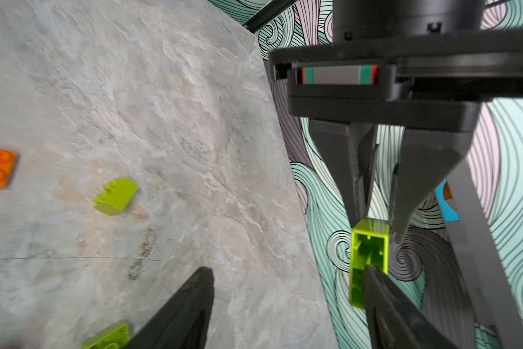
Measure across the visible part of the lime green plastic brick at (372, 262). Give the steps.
Physical size ≈ 1.7 cm
Endpoints: (350, 262), (387, 263)
Size in the image = √((387 - 350)² + (263 - 262)²) = 37 px
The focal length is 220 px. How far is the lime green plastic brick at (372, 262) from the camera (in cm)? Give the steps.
Distance = focal length · physical size / size in the image = 220 · 1.7 / 37 = 10.1 cm
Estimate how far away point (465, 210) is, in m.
0.367
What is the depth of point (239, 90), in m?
0.540
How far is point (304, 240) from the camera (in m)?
0.613
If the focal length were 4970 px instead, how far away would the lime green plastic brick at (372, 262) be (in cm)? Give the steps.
Distance = focal length · physical size / size in the image = 4970 · 1.7 / 37 = 228.4 cm
